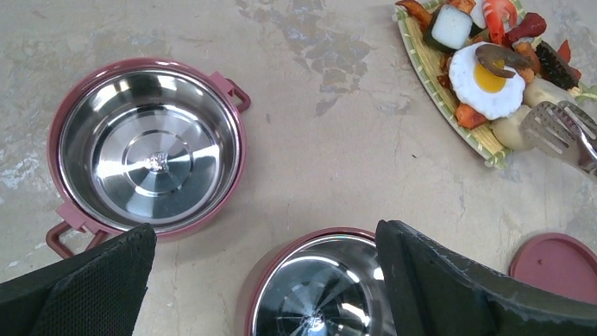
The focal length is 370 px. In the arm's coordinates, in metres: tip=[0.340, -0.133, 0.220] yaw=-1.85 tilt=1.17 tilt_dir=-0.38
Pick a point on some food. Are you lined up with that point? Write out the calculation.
Food: pixel (486, 78)
Where the gripper would land if lowered vertically: (230, 260)
Error right in the image ≈ 0.268 m
Error up in the image ≈ 0.197 m
Image right, in the arm's axes = (cos(yaw), sin(yaw)) = (cos(-1.85), sin(-1.85)) = (-0.276, -0.961)
Image up, in the arm's axes = (-sin(yaw), cos(yaw)) = (0.961, -0.276)
Move = error right × image right + error up × image up = 0.268 × (-0.276, -0.961) + 0.197 × (0.961, -0.276) = (0.115, -0.312) m
Goal = tip + move = (0.340, -0.133) + (0.115, -0.312) = (0.455, -0.445) m
Distance to move = √(0.115² + (-0.312)²) = 0.333 m
Lined up (within 0.02 m)? 0.333 ≥ 0.02, so no
